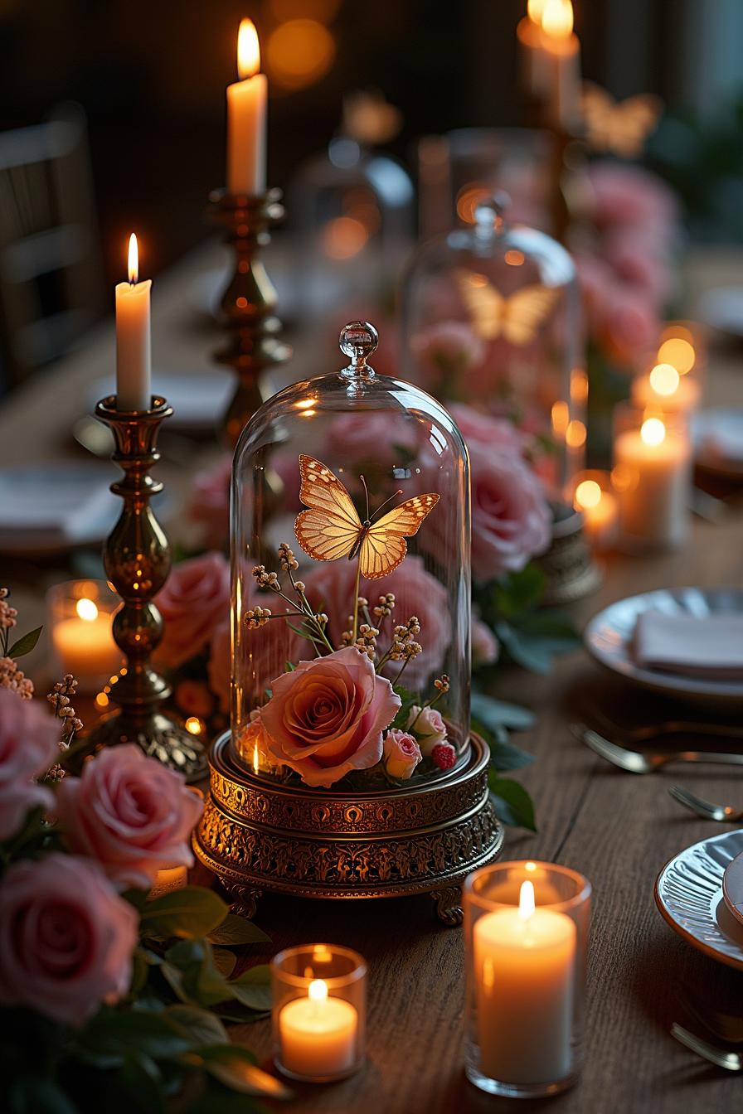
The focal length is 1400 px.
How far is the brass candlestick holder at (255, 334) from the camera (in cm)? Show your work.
Opposite edges: (223, 191), (231, 447)
Real size ≈ 25.9 cm
Size in pixels = √((231 − 223)² + (447 − 191)²) = 256 px
Depth = focal length × real size ÷ size in pixels = 1400 × 25.9 ÷ 256 = 141.6 cm
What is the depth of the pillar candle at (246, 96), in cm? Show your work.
Opposite edges: (247, 17), (246, 196)
Real size ≈ 17.6 cm
Size in pixels = √((247 − 246)² + (196 − 17)²) = 179 px
Depth = focal length × real size ÷ size in pixels = 1400 × 17.6 ÷ 179 = 137.7 cm
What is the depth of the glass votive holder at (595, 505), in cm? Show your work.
Opposite edges: (585, 469), (607, 547)
Real size ≈ 10.7 cm
Size in pixels = √((607 − 585)² + (547 − 469)²) = 81 px
Depth = focal length × real size ÷ size in pixels = 1400 × 10.7 ÷ 81 = 184.9 cm
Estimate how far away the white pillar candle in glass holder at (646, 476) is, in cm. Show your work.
Opposite edges: (650, 416), (650, 551)
Real size ≈ 18.1 cm
Size in pixels = 551 − 416 = 135 px
Depth = focal length × real size ÷ size in pixels = 1400 × 18.1 ÷ 135 = 187.7 cm
